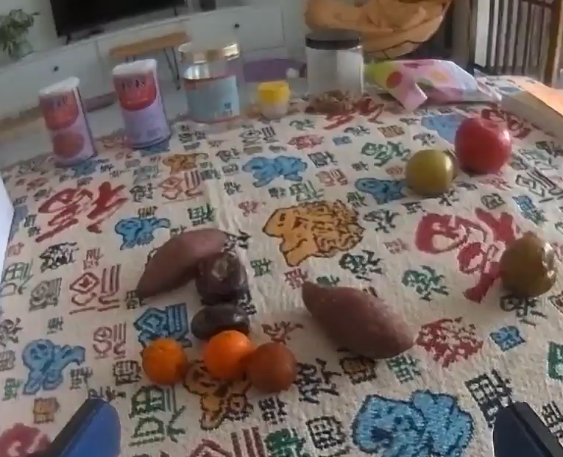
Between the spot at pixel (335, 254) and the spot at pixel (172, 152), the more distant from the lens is the spot at pixel (172, 152).
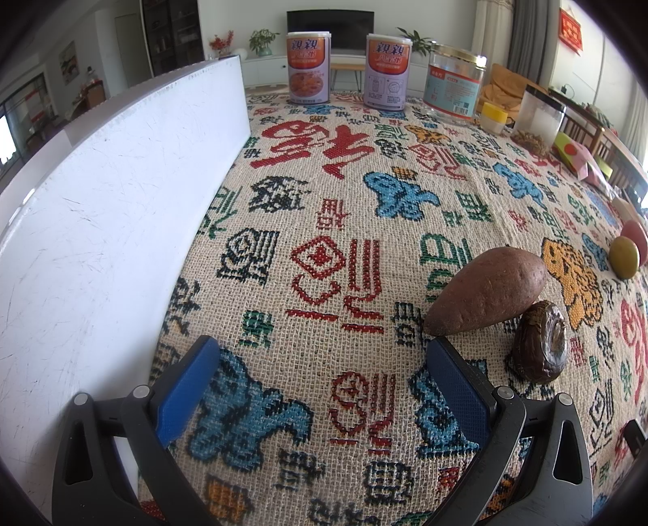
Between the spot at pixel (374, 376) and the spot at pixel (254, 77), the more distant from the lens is the spot at pixel (254, 77).
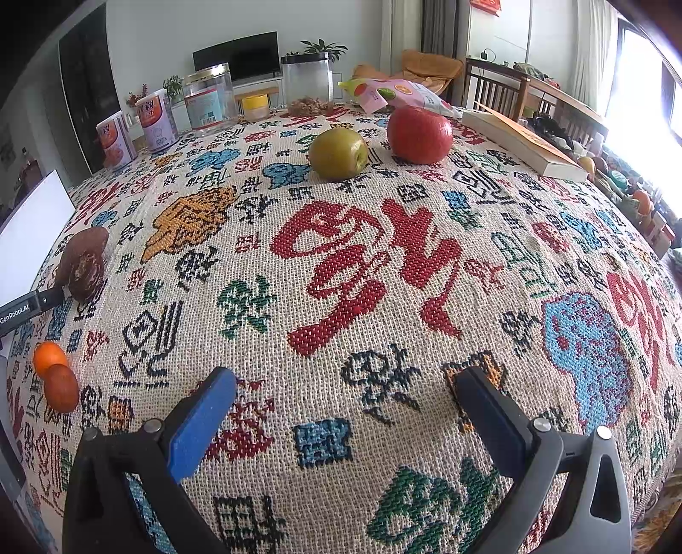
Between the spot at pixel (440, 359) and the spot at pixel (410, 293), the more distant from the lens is the spot at pixel (410, 293).
